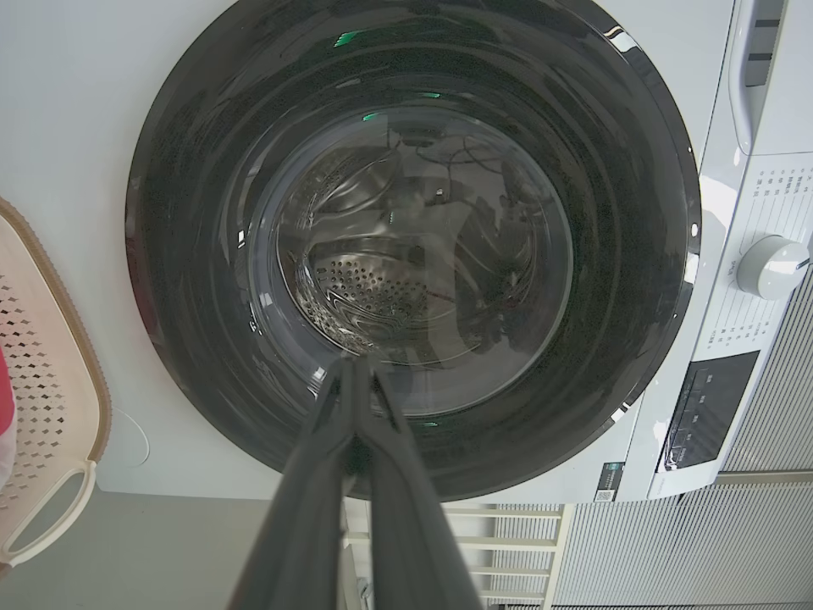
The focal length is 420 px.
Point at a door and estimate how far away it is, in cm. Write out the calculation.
Location: (197, 255)
Edge pixels: (127, 250), (699, 250)
Apparent size = 699 - 127 = 572 px
Real size ≈ 44.7 cm
Distance = focal length · real size / apparent size = 420 · 44.7 / 572 = 32.8 cm
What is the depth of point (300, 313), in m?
0.43
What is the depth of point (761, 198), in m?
0.30
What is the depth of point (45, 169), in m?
0.36
